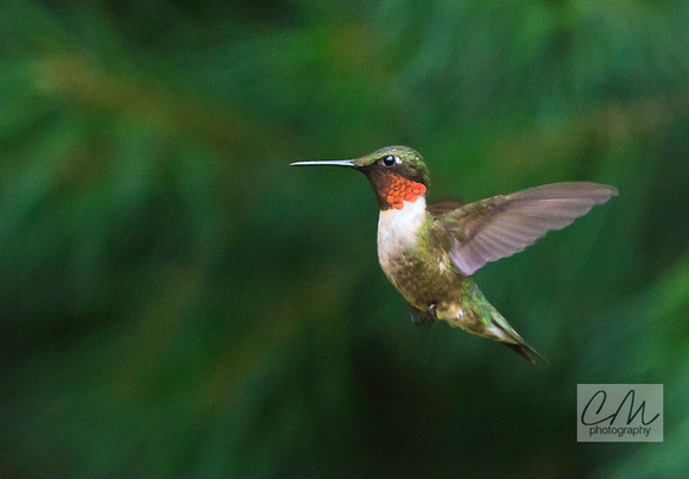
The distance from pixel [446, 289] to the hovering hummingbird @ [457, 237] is 0.6 inches.
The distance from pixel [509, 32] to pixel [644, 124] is 4.5 inches.
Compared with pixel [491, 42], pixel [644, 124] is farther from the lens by 3.5 inches.
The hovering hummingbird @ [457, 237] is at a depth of 12.1 inches.
